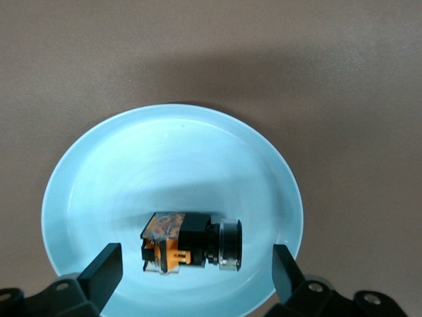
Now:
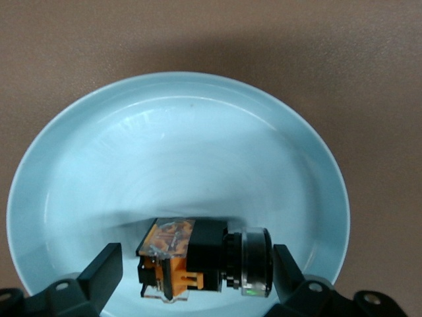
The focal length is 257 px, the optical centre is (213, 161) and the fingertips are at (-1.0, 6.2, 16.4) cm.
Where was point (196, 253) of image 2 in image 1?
[185, 237]
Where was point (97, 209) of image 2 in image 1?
[108, 204]
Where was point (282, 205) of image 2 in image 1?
[253, 203]
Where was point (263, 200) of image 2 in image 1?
[238, 199]
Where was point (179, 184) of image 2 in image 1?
[173, 186]
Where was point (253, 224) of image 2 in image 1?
[231, 216]
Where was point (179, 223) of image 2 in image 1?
[172, 216]
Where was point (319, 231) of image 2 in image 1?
[281, 223]
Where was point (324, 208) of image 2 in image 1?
[285, 205]
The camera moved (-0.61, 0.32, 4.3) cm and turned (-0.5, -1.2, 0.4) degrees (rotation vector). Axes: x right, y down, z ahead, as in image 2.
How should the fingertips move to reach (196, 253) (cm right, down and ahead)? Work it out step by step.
Match in image 1: (185, 237)
Lens distortion: small
Without the rotation = (185, 237) rotated by (0.5, 1.2, -0.4) degrees = (191, 235)
Shift in y = 235 - 253 = -18 px
Pixels from centre = 235 - 161 = 74 px
Depth = (focal length * move down - pixels from centre * move ahead) / shift = (257 * 0.32 - 74 * 4.3) / (-18) = (82.24 - 318.2) / (-18) = -235.96 / (-18) = 13.1 cm
Right of the camera = (x - centre x) * depth / focal length = (196 - 213) * 13.1 / 257 = -0.9 cm
Down from the camera = (y - centre y) * depth / focal length = (253 - 161) * 13.1 / 257 = 4.7 cm
Offset = (right, down, depth) - fingertips = (-0.9, 4.7, 13.1) - (-1.0, 6.2, 16.4) = (0.1, -1.5, -3.3) cm
Between the fingers? maybe
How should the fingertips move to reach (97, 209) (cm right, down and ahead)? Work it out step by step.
Match in image 1: (108, 204)
Lens distortion: small
Without the rotation = (108, 204) rotated by (0.5, 1.2, -0.4) degrees = (115, 202)
Shift in x = 115 - 97 = 18 px
Pixels from centre = 115 - 213 = -98 px
Depth = (focal length * move right - pixels from centre * move ahead) / shift = (257 * (-0.61) - (-98) * 4.3) / 18 = (-156.77 - (-421.4)) / 18 = 264.63 / 18 = 14.7 cm
Right of the camera = (x - centre x) * depth / focal length = (97 - 213) * 14.7 / 257 = -6.6 cm
Down from the camera = (y - centre y) * depth / focal length = (209 - 161) * 14.7 / 257 = 2.7 cm
Offset = (right, down, depth) - fingertips = (-6.6, 2.7, 14.7) - (-1.0, 6.2, 16.4) = (-5.6, -3.5, -1.7) cm
Between the fingers? no
